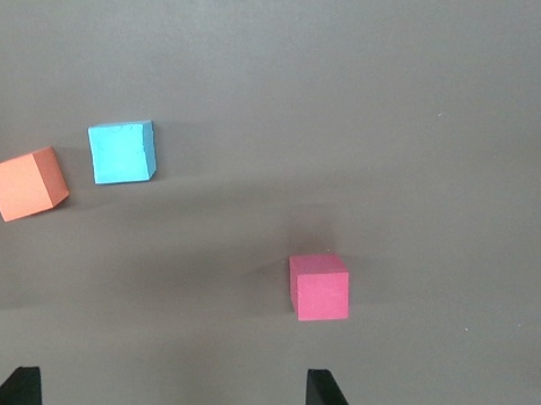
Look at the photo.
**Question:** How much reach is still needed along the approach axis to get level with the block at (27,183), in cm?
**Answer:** 32.8 cm

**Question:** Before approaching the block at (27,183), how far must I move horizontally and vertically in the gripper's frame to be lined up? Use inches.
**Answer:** 7.2 in to the left, then 2.4 in up

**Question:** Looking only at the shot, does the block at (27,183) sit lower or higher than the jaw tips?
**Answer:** higher

